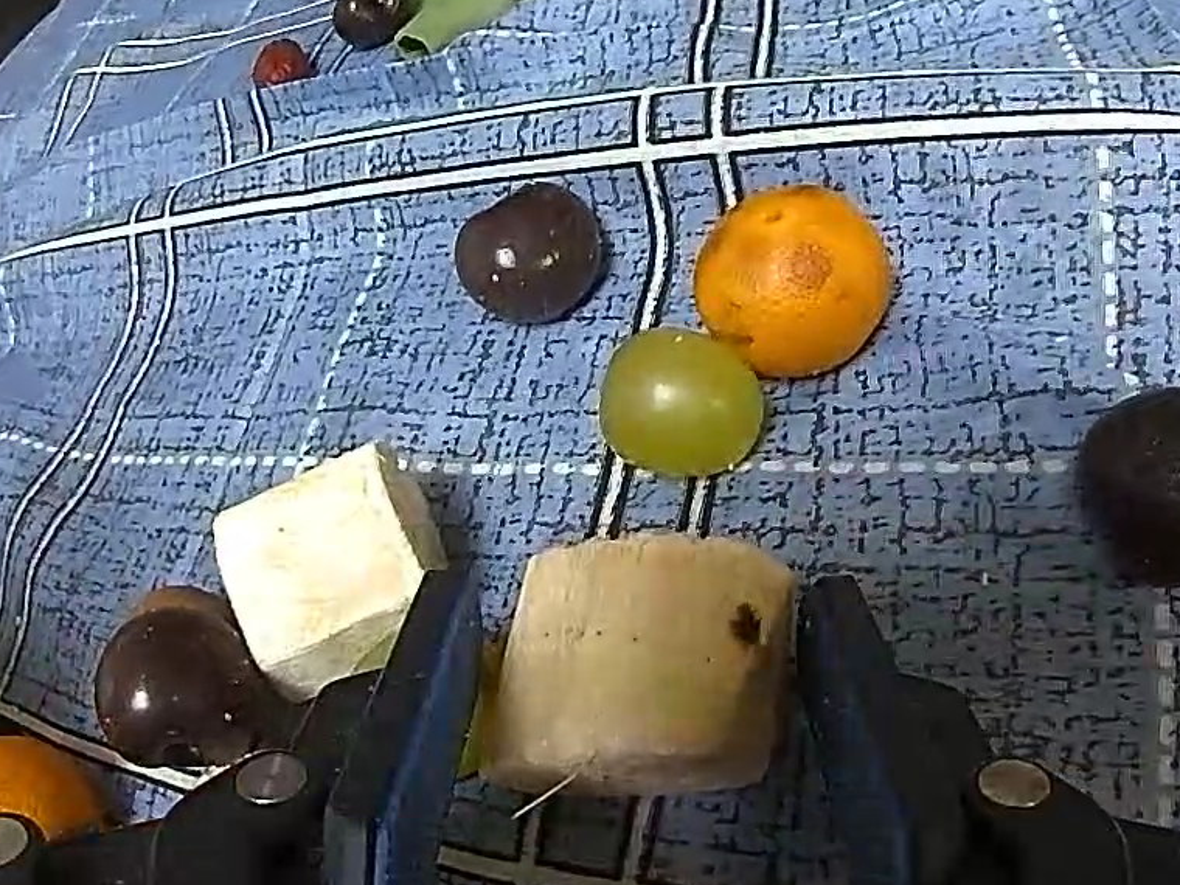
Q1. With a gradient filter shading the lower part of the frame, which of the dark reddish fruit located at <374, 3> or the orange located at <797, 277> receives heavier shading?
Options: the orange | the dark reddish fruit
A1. the orange

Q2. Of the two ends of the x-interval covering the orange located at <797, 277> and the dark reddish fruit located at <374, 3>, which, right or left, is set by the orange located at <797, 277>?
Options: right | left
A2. right

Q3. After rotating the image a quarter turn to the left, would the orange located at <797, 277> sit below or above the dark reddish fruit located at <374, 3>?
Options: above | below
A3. above

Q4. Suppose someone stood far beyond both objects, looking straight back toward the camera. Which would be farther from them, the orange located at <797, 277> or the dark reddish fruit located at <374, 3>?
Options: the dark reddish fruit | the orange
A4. the orange

